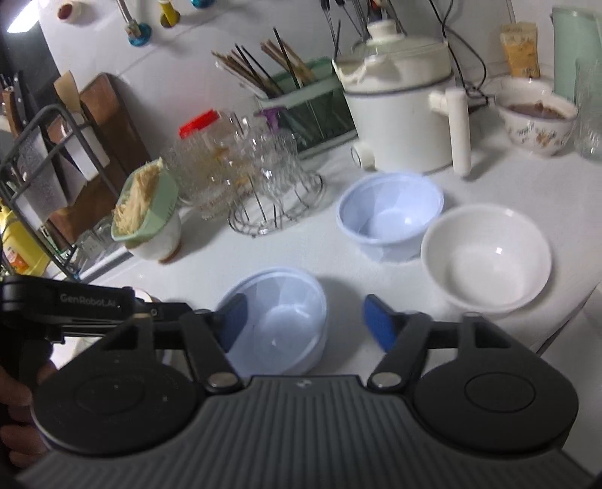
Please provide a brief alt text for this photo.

Robot gripper facing a cluttered kitchen counter

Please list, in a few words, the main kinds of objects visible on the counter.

Bowls, glasses, chopsticks, a lidded pot, a knife rack

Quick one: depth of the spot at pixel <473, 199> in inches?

The spot at pixel <473, 199> is at a depth of 12 inches.

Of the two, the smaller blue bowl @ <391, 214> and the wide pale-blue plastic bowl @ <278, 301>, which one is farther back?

Of the pair the smaller blue bowl @ <391, 214> and the wide pale-blue plastic bowl @ <278, 301>, the one farther out is the smaller blue bowl.

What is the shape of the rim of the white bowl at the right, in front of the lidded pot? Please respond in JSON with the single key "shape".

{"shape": "round"}

